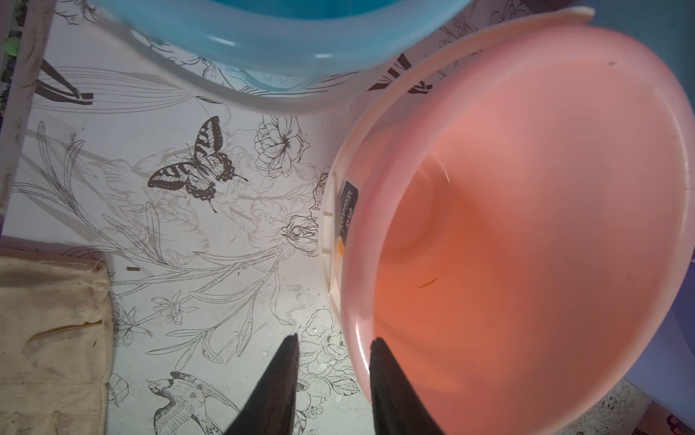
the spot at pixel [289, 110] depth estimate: 25.3 centimeters
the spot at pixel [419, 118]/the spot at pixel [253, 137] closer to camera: the spot at pixel [419, 118]
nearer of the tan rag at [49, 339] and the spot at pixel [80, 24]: the spot at pixel [80, 24]
